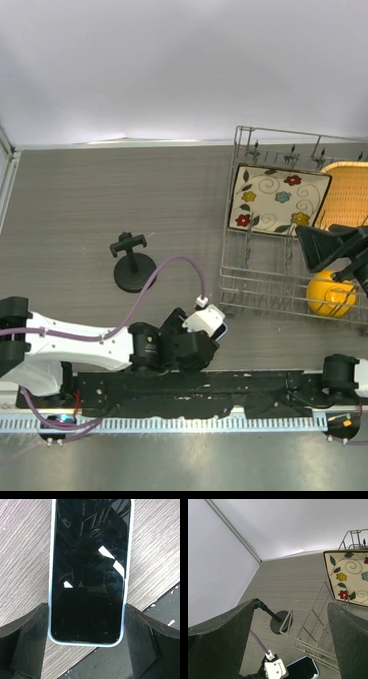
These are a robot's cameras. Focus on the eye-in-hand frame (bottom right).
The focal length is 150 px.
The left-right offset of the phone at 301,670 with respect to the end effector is 3.2 centimeters to the right.
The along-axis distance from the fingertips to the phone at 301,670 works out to 2.7 centimeters.
